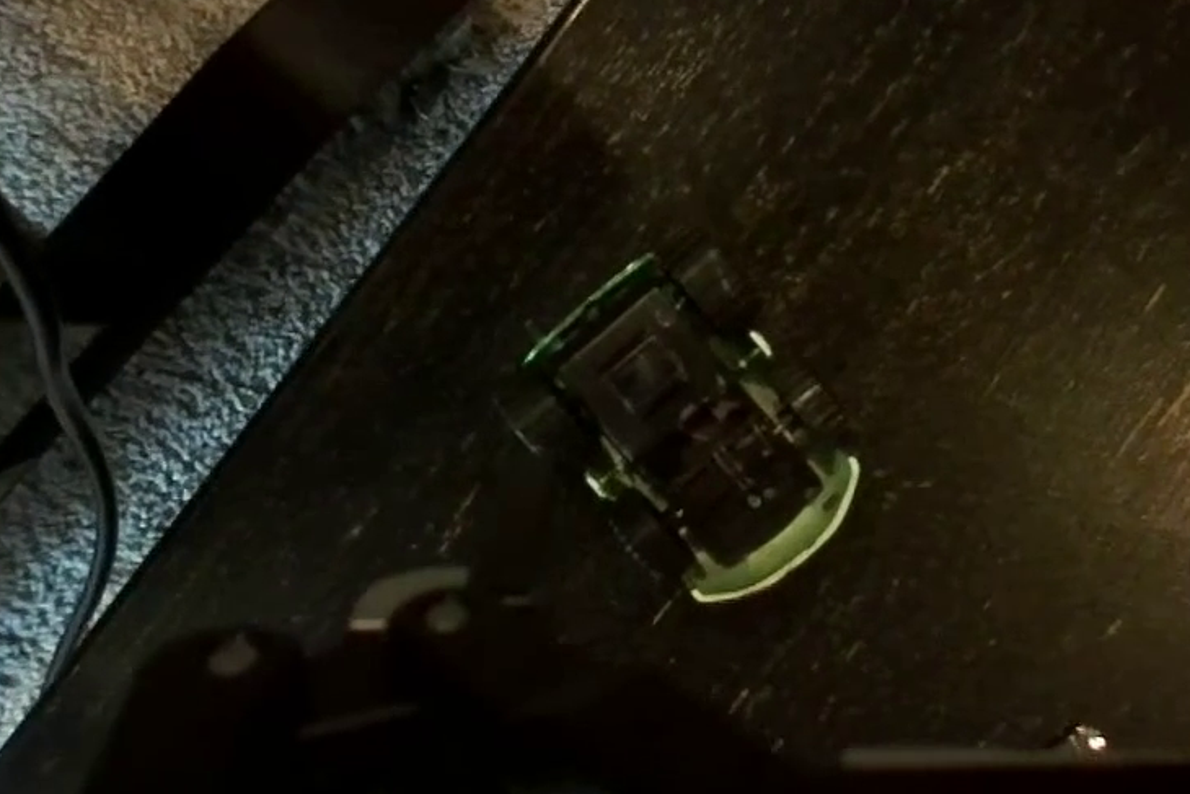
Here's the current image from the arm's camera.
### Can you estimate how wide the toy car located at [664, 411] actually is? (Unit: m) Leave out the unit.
0.059

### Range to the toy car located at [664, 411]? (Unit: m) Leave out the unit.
0.316

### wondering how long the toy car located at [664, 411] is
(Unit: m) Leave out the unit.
0.090

